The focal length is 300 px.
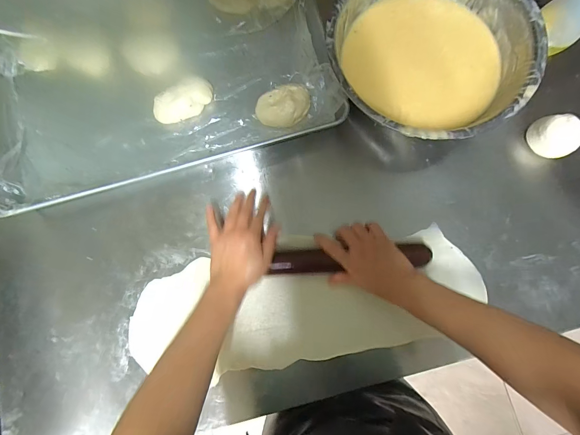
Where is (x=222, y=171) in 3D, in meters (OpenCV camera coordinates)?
(-0.118, -0.080, 0.530)

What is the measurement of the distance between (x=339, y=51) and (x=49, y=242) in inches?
23.56

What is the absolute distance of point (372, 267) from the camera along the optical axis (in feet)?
1.39

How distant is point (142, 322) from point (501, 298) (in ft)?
1.90

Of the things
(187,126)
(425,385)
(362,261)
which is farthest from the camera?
(425,385)

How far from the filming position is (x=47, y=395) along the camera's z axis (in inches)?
19.41

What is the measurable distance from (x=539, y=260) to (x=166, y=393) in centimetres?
57.3

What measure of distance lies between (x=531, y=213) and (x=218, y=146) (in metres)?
0.54

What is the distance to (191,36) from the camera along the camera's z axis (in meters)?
0.56

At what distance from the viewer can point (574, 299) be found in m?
0.48

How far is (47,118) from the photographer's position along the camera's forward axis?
1.855ft

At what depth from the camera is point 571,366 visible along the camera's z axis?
0.26 metres

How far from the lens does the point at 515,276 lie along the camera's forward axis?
1.596ft

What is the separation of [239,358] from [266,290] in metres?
0.11

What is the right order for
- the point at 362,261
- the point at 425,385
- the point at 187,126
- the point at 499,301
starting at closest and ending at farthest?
the point at 362,261
the point at 499,301
the point at 187,126
the point at 425,385

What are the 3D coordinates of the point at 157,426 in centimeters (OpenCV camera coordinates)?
(-12.3, 19.3, 28.0)

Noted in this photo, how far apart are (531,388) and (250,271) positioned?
1.078ft

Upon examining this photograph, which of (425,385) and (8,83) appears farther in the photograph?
(425,385)

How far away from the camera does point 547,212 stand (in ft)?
1.67

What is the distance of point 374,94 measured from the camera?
0.51 meters

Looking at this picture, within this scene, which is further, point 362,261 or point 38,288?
point 38,288

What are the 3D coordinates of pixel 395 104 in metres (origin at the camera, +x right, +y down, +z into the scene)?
(0.177, -0.190, 0.508)

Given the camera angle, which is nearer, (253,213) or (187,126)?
(253,213)
